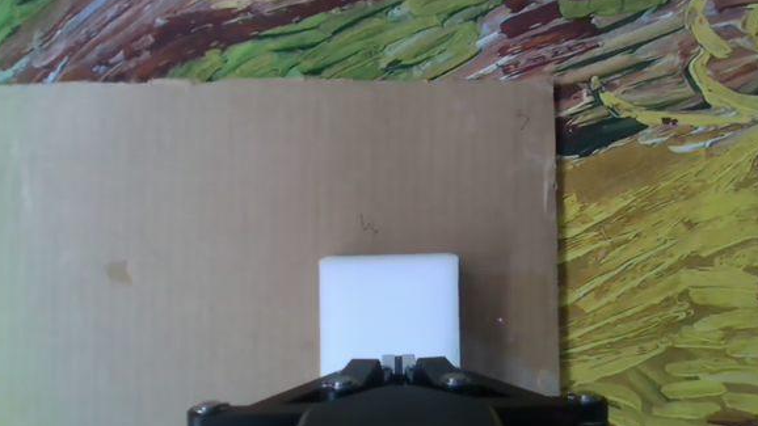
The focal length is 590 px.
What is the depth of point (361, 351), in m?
0.288
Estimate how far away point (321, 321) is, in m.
0.298
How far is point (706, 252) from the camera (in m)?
0.329
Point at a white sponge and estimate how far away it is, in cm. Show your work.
Position in the image: (388, 292)
Opposite edges: (321, 315), (458, 313)
Size in pixels = sqrt((458 - 321)^2 + (315 - 313)^2) = 137 px
True size: about 6.9 cm
Depth = focal length * true size / size in pixels = 590 * 6.9 / 137 = 29.7 cm
